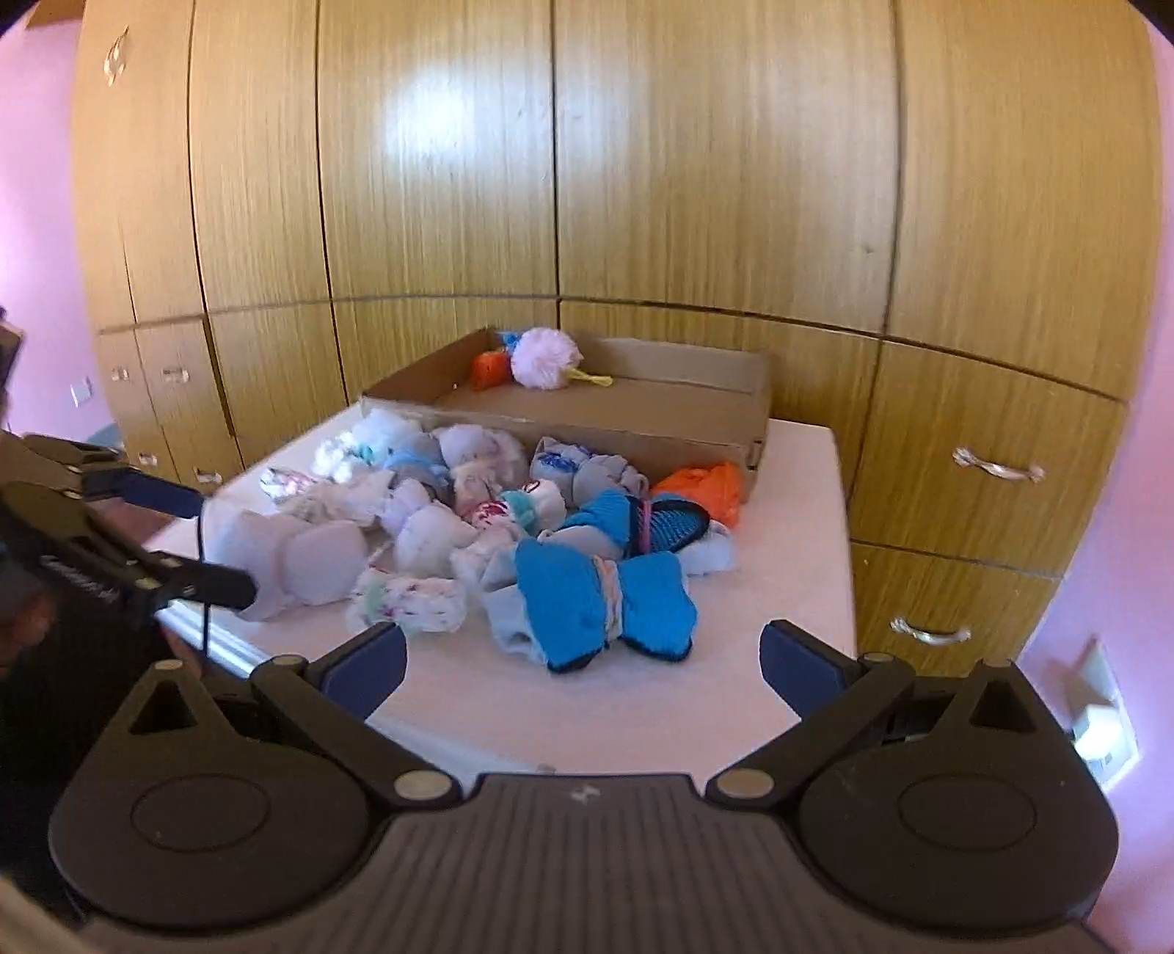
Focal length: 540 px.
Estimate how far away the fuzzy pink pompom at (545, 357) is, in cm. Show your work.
Real size: about 6.5 cm
Endpoints: (527, 387), (561, 332)
Apparent size = sqrt((561 - 527)^2 + (387 - 332)^2) = 65 px
Depth = focal length * real size / apparent size = 540 * 6.5 / 65 = 54.0 cm
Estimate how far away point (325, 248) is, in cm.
60.3
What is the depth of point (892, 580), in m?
0.594
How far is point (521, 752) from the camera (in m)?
0.204
